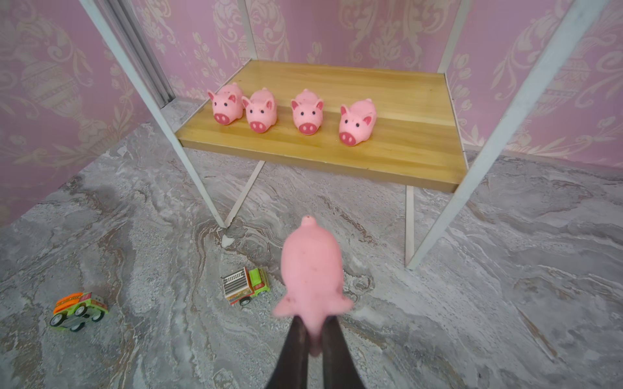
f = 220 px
From where this photo was taken, how far away is point 565,58? (in inches) A rough figure will do. Write numbers in words.
Answer: Four inches
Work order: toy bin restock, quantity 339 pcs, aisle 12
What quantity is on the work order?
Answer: 339 pcs
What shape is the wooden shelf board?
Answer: Flat and rectangular
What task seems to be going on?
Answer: The gripper seems to be moving a pink toy pig, perhaps to line it up with others on the shelf.
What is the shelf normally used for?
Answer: It is used for holding or displaying items.
Point 343,210 or the pink pig at pixel 311,269, which one's closer?
Answer: The pink pig at pixel 311,269
